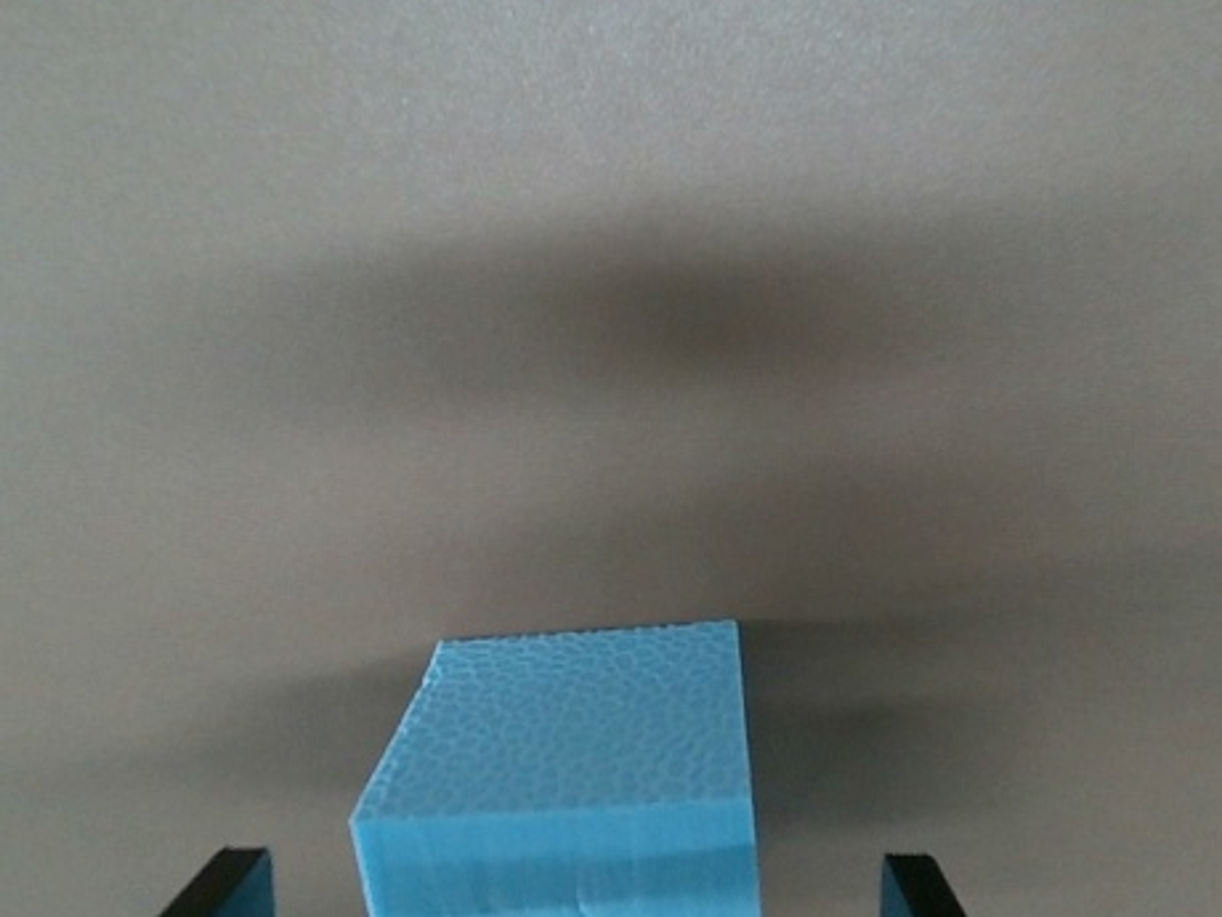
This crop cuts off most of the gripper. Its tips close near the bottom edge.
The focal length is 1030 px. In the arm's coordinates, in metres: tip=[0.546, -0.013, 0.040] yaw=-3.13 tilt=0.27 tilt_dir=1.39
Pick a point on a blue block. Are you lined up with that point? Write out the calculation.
Blue block: pixel (551, 819)
Going straight down, the gripper lands at: (581, 874)
Offset right in the image: about -0.003 m
Offset up in the image: about 0.018 m
Image right, in the arm's axes = (cos(yaw), sin(yaw)) = (cos(-3.13), sin(-3.13)) = (-1.000, -0.012)
Image up, in the arm's axes = (-sin(yaw), cos(yaw)) = (0.012, -1.000)
Move = offset right * image right + offset up * image up = -0.003 * (-1.000, -0.012) + 0.018 * (0.012, -1.000) = (0.003, -0.018) m
New position = tip + move = (0.546, -0.013) + (0.003, -0.018) = (0.549, -0.031) m
Length of the move = sqrt(0.003^2 + (-0.018)^2) = 0.018 m
Lined up (within 0.02 m)? 0.018 < 0.02, so yes
